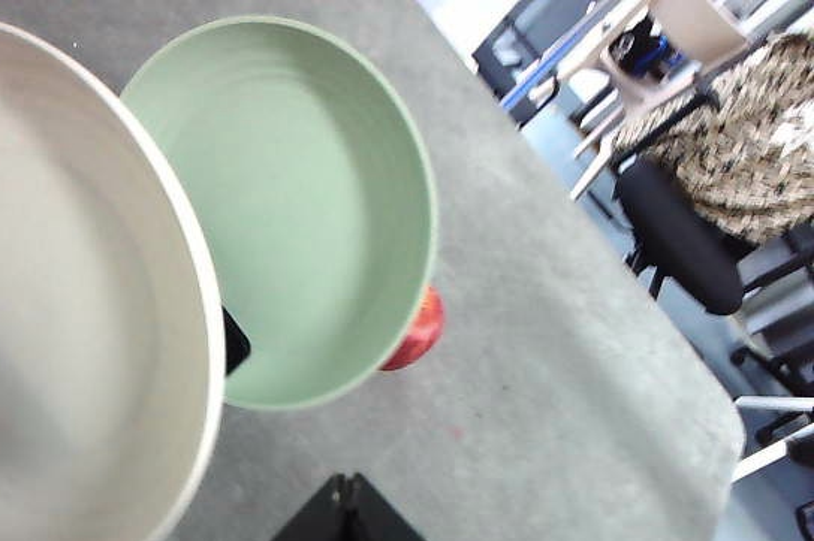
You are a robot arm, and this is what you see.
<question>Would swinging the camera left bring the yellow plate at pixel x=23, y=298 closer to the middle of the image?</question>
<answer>yes</answer>
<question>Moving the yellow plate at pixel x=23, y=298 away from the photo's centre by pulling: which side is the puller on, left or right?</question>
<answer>left</answer>
